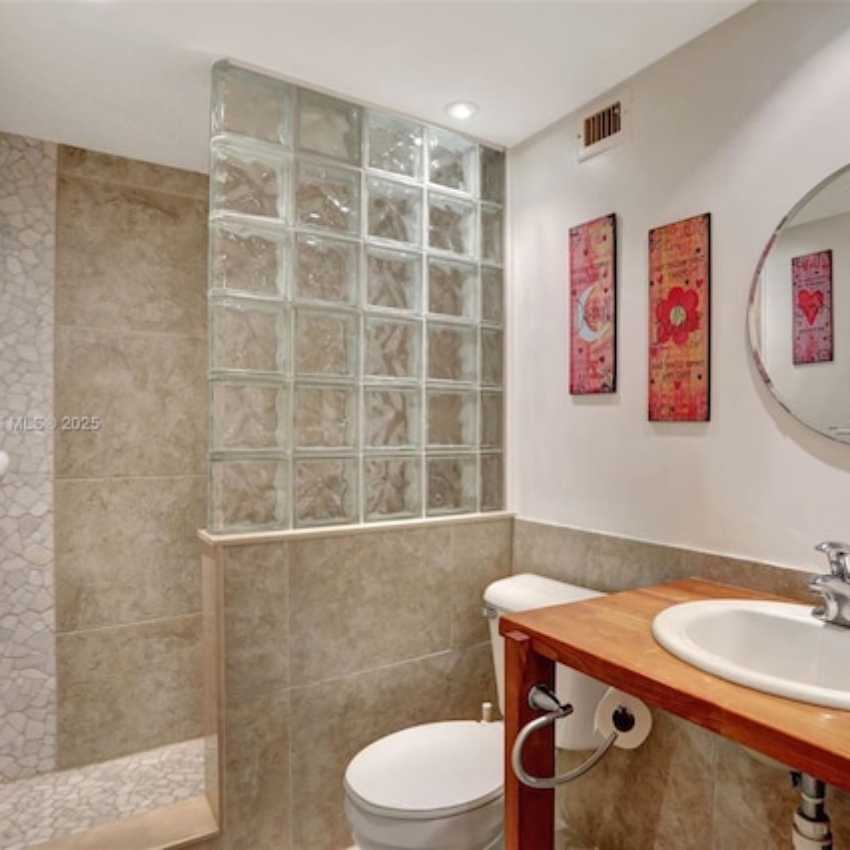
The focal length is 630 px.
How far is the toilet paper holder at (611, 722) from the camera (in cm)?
121.7
